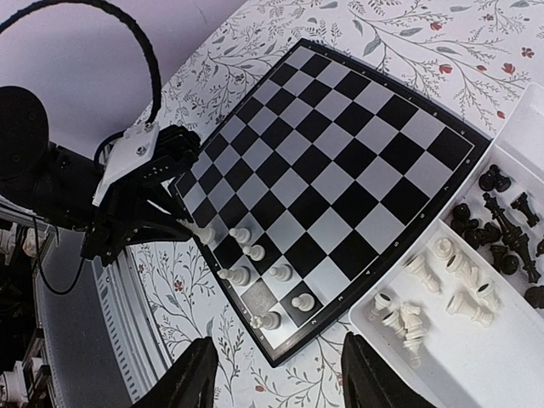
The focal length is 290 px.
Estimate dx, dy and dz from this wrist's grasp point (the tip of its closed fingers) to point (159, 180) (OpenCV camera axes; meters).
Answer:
(-0.085, -0.068, 0.108)

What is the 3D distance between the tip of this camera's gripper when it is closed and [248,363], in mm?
212

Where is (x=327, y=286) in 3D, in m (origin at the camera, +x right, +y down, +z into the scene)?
(0.046, 0.072, 0.239)

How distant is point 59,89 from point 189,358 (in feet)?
2.109

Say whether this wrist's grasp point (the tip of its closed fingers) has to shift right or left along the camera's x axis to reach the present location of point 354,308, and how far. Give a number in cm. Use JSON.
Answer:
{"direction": "right", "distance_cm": 6.0}

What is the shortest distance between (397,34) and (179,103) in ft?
1.221

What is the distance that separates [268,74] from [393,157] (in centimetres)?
20.9

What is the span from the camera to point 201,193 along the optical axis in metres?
0.352

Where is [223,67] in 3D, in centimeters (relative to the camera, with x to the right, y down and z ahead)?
(-8.3, -22.6, 44.7)

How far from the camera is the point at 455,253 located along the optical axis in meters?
0.199

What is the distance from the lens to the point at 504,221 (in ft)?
0.587

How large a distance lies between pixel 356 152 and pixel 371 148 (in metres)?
0.014

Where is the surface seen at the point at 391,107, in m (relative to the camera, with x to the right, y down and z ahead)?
(0.115, -0.092, 0.257)

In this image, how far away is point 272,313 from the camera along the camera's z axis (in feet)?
0.828

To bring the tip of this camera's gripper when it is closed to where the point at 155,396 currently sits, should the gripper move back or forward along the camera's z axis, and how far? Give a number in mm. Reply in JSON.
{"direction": "back", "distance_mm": 36}

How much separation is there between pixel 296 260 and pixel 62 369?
2.122 ft

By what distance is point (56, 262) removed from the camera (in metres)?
0.602

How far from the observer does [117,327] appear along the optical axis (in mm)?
392

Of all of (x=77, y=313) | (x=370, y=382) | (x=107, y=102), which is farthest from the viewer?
(x=107, y=102)

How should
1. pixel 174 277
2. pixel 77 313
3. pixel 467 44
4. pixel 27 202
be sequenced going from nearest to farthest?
pixel 27 202
pixel 467 44
pixel 174 277
pixel 77 313

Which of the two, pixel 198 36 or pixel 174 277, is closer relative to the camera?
pixel 174 277

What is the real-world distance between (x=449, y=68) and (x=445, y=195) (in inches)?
5.97

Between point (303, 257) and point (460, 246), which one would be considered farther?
point (303, 257)

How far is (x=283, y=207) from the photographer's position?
285 mm

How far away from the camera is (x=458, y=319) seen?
18.6cm

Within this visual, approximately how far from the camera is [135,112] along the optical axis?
609 mm
